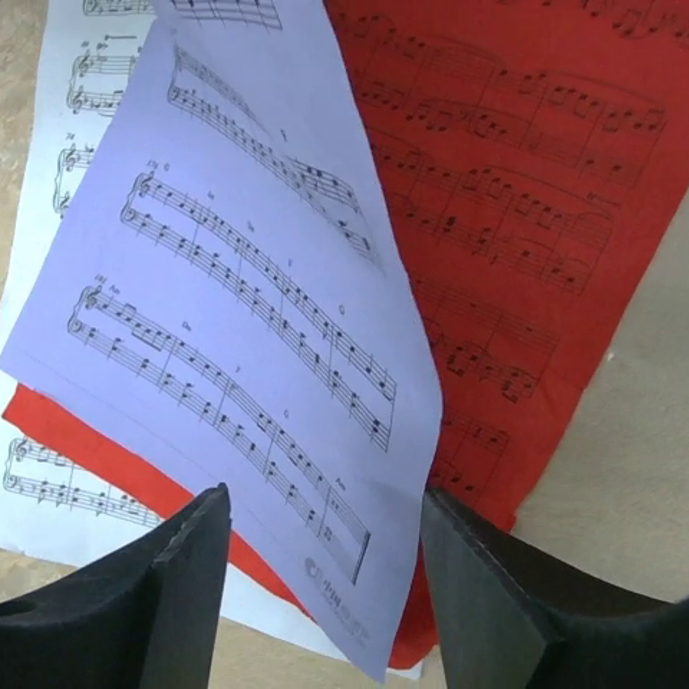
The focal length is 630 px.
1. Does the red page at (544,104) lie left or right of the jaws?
right
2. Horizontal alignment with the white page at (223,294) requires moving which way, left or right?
left
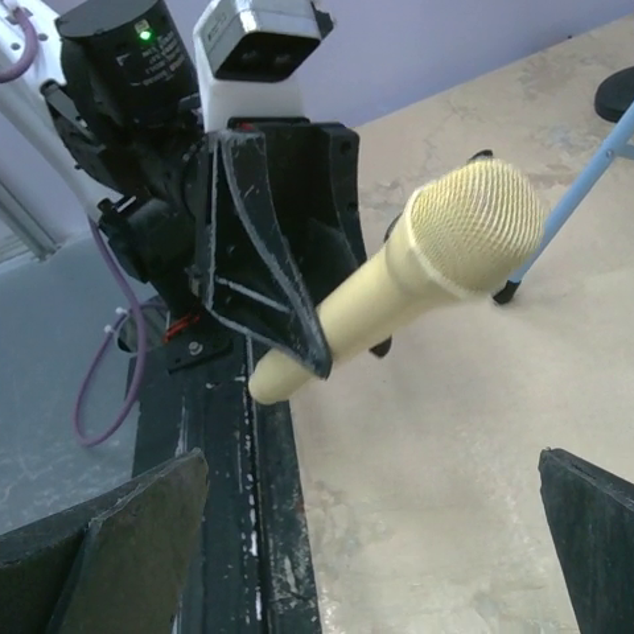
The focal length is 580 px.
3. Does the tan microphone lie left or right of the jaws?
right
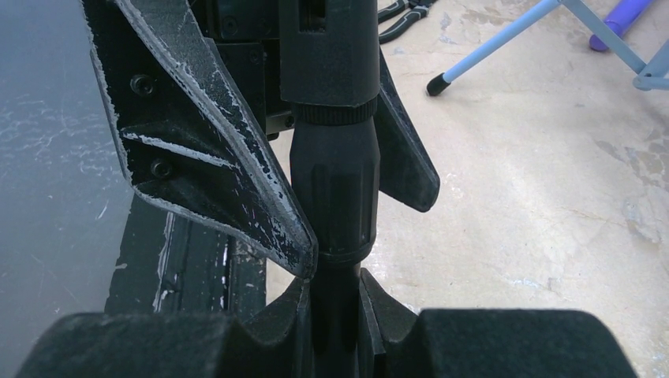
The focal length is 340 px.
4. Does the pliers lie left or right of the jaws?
right
